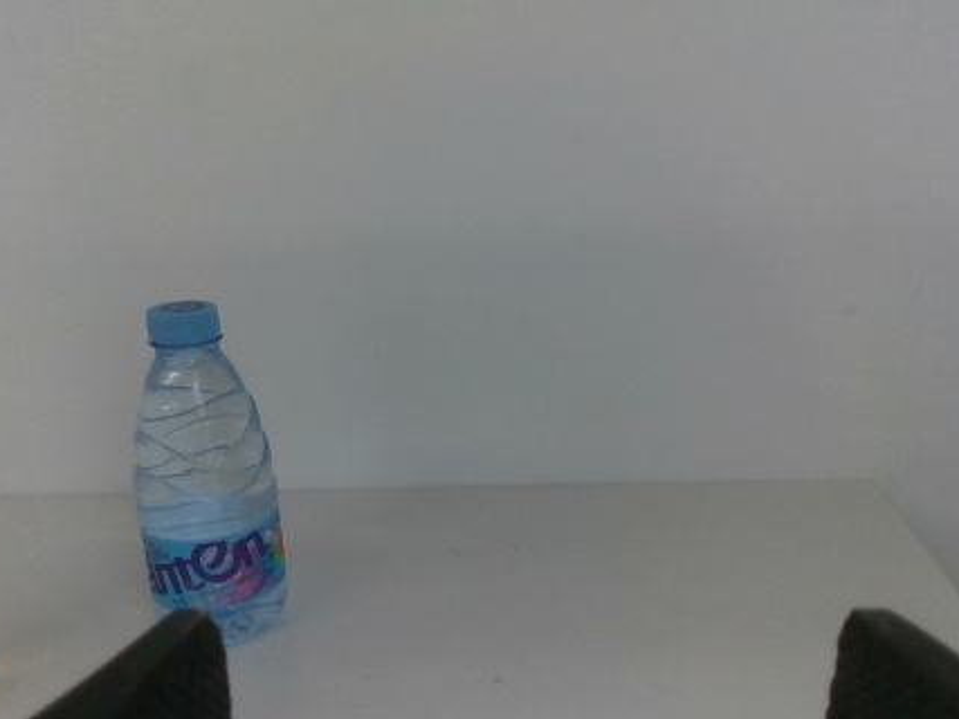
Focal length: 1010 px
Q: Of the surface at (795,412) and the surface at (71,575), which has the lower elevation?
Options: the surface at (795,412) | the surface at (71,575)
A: the surface at (71,575)
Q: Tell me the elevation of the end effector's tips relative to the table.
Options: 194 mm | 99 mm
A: 194 mm
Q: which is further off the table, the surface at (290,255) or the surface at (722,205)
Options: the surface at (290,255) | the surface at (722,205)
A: the surface at (722,205)
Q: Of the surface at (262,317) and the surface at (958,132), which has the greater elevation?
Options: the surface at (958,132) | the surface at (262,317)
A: the surface at (958,132)
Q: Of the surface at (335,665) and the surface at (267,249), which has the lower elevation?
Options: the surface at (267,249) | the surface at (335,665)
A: the surface at (335,665)
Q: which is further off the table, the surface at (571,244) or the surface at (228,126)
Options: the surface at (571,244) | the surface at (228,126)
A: the surface at (228,126)
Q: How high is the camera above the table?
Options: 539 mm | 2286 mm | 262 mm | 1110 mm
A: 262 mm
